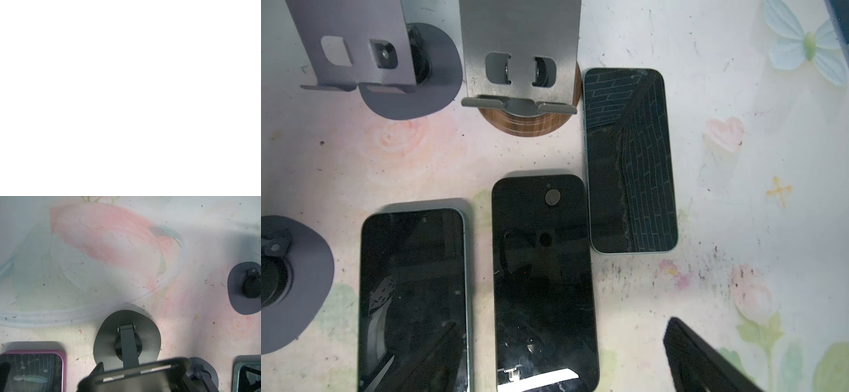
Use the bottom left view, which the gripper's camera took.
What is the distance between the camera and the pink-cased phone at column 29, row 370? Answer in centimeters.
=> About 12.7 centimeters.
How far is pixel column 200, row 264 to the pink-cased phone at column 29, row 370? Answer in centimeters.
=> About 26.3 centimeters.
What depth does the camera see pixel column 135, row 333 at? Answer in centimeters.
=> It's roughly 14.0 centimeters from the lens.
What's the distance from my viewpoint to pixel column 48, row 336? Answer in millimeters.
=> Looks like 141 millimeters.
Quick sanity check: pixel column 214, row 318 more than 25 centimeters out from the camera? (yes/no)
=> No
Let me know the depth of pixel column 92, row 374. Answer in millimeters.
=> The camera is 72 millimeters from pixel column 92, row 374.
